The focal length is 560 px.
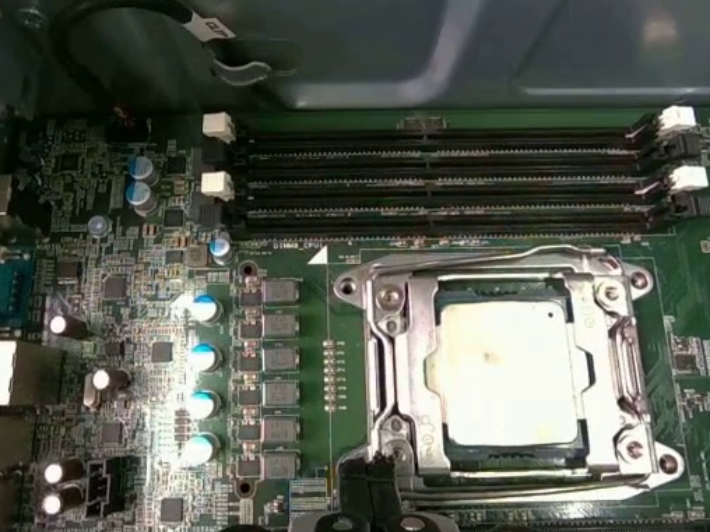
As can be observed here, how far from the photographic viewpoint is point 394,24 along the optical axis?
15.6 centimetres

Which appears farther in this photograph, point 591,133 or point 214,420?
point 591,133

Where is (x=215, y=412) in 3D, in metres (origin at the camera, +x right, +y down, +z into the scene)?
(-0.042, 0.044, 0.164)

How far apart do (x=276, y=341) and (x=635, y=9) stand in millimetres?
138

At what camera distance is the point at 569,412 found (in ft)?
0.545

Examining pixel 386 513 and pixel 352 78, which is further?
pixel 352 78

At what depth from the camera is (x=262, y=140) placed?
0.184 meters

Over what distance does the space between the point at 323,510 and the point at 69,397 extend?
85 millimetres

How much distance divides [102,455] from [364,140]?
0.130 m

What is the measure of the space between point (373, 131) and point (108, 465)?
0.132 metres

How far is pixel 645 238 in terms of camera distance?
18.8 cm

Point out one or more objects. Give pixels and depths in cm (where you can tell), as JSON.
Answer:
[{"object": "cpu cover", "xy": [399, 370], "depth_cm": 16.8}, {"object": "thin wire lever", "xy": [535, 492]}]

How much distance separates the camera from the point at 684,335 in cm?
18.1

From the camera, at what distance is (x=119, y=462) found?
0.533ft

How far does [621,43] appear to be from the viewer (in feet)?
0.542

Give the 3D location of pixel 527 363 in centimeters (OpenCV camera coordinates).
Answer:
(5.1, 2.9, 16.8)

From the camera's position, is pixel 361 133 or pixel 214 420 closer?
pixel 214 420

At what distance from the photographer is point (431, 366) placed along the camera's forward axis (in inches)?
6.60
